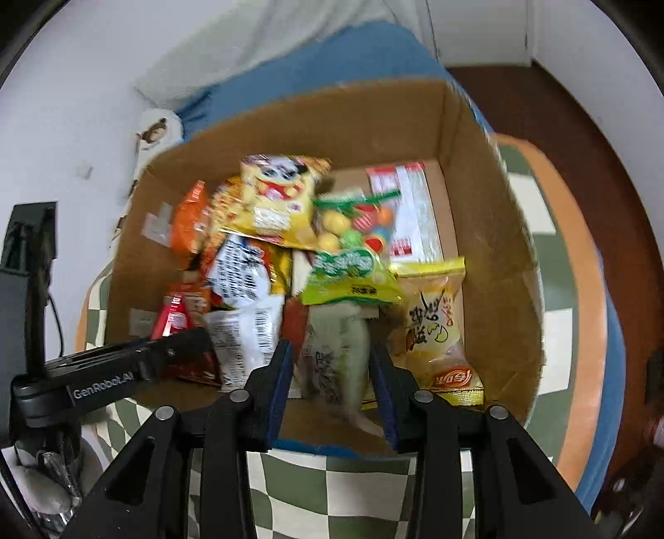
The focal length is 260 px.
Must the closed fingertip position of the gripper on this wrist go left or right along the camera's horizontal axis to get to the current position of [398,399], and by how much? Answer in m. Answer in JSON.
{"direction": "right", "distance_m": 0.022}

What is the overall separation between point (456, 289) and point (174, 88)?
1701 mm

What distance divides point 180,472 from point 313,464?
0.664 feet

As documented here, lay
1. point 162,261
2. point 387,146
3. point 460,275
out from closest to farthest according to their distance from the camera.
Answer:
point 460,275 → point 387,146 → point 162,261

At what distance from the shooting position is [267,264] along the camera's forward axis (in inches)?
8.72

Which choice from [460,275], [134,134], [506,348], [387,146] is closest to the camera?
[506,348]

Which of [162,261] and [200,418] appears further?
[162,261]

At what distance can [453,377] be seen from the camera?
0.150m

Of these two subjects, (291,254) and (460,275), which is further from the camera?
(291,254)

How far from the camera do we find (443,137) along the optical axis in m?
0.189

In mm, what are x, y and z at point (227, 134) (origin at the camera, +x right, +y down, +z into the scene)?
(-95, -137, 195)

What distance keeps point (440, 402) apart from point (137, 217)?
0.306 metres

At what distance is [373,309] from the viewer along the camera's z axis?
0.184 metres

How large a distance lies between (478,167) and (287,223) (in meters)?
0.149

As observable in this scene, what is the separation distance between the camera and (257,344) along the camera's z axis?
20.1 cm

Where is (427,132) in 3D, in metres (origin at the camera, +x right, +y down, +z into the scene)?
(0.088, -0.135, 0.191)

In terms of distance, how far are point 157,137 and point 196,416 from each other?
138.8 cm

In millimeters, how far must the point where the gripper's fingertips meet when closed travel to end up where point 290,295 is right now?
101

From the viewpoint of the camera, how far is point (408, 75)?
617mm

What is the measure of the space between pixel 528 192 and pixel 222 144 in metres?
0.309

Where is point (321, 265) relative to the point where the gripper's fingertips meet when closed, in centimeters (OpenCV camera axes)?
(-0.7, -4.8, 5.0)

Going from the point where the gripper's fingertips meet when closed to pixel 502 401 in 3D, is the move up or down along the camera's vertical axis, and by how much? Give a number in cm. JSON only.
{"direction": "down", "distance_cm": 3.5}

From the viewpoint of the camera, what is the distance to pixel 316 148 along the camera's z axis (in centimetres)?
22.0

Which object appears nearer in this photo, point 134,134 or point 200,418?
point 200,418

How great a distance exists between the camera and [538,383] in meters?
0.087

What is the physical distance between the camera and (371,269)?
0.550 feet

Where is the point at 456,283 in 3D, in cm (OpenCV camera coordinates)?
(9.7, 0.1, 17.9)
